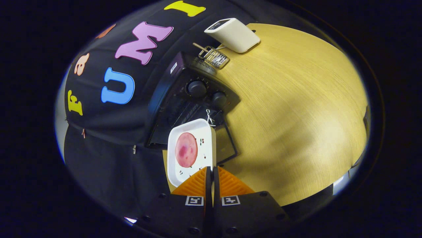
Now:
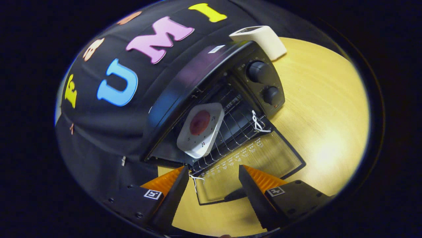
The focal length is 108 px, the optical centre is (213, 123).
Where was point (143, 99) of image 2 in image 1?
[142, 95]
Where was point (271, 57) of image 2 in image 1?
[240, 50]
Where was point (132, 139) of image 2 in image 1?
[138, 129]
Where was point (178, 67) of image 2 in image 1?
[166, 63]
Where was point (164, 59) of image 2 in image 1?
[152, 59]
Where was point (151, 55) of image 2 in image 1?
[139, 58]
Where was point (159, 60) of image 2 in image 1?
[148, 61]
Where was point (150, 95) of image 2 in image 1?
[147, 90]
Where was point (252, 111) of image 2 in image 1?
[207, 109]
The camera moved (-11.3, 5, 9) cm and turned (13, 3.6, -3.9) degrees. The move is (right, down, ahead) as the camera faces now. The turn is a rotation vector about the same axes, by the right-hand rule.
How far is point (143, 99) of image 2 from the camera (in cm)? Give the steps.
Match in image 1: (142, 95)
Lens distortion: too large to triangulate
Depth ≈ 59.7 cm
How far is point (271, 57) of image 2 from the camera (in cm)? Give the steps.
Match in image 1: (240, 50)
Lens distortion: too large to triangulate
Depth ≈ 28.1 cm
